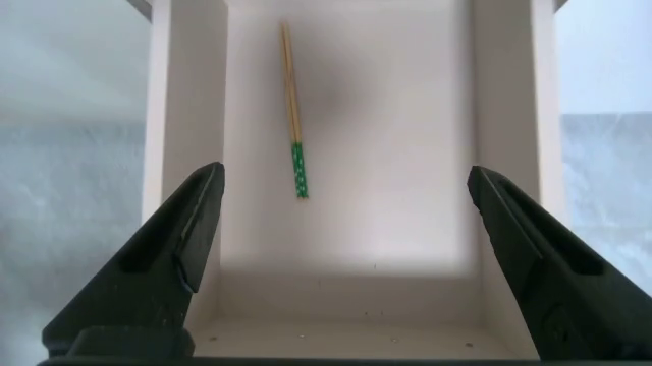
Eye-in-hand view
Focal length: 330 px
Need depth of the point at (69, 281) from the camera.
(A) 158cm (B) 83cm
Answer:
B
The point at (106, 146) to the point at (86, 190), how far?
(A) 1cm (B) 12cm (C) 3cm (D) 6cm
Answer:
B
Out of the point at (325, 232) and the point at (599, 124), which is closer in?
(A) the point at (325, 232) (B) the point at (599, 124)
Answer:
A
Determine the distance from the point at (69, 281) to the point at (325, 232).
(A) 189cm (B) 123cm (C) 80cm
Answer:
C
Can you estimate how far the point at (599, 124) is from the point at (34, 113)?
(A) 711cm (B) 213cm (C) 117cm (D) 389cm
Answer:
C
